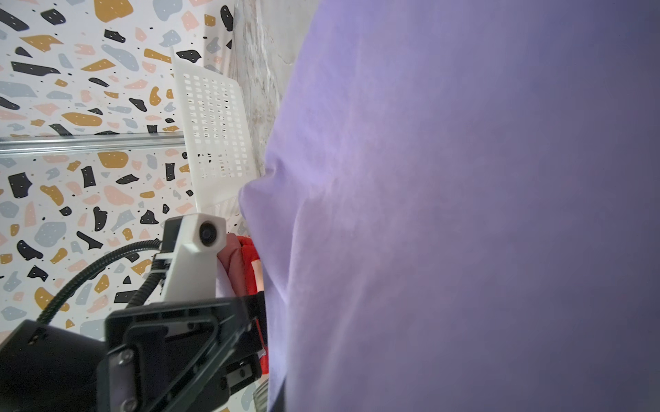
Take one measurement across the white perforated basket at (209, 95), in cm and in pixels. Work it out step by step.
Physical span ≈ 10.6 cm
Opposite edges: (184, 140), (247, 129)
Span in pixels = sqrt((247 - 184)^2 + (140 - 129)^2) = 64 px
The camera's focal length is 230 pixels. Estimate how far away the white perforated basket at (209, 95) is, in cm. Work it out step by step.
Distance = focal length * physical span / span in pixels = 230 * 10.6 / 64 = 38.1 cm
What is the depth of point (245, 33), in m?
0.354
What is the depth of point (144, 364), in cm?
12.1
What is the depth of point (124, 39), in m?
0.418
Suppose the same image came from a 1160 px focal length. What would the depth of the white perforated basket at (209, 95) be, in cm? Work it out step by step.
Distance = focal length * physical span / span in pixels = 1160 * 10.6 / 64 = 192.1 cm
